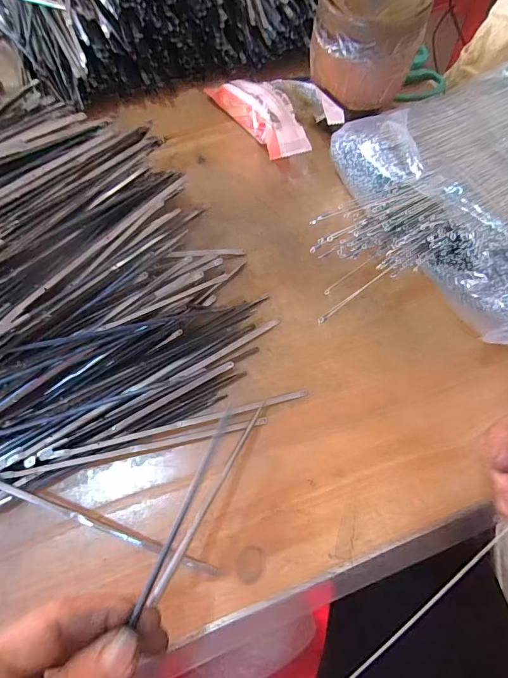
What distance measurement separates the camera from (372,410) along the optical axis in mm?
292

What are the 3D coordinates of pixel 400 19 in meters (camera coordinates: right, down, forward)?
(0.108, -0.237, 0.294)

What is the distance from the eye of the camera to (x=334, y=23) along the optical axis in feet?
0.98

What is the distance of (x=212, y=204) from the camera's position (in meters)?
0.35

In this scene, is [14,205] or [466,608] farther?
[466,608]

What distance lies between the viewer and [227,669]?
72.4 cm

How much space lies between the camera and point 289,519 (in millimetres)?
262

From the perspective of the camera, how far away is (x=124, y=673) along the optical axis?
16.9 cm

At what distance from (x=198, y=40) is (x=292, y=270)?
247 mm

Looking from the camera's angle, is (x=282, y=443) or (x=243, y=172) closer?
(x=282, y=443)

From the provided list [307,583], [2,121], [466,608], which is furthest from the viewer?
[466,608]

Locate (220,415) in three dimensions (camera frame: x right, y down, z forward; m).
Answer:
(-0.024, 0.055, 0.284)

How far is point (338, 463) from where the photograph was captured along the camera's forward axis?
0.906 ft

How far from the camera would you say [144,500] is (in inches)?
10.46

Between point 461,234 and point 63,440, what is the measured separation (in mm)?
294

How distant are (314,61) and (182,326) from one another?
0.25m

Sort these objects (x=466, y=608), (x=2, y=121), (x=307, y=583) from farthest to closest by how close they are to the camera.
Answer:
(x=466, y=608) → (x=2, y=121) → (x=307, y=583)

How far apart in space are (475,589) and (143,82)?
1.869 ft

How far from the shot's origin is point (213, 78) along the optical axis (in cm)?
41.3

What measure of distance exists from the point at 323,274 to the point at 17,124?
10.00 inches

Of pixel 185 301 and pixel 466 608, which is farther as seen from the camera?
pixel 466 608

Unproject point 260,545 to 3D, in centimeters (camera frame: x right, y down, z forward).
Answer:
(0.4, 13.3, 25.5)

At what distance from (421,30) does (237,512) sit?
0.38 meters
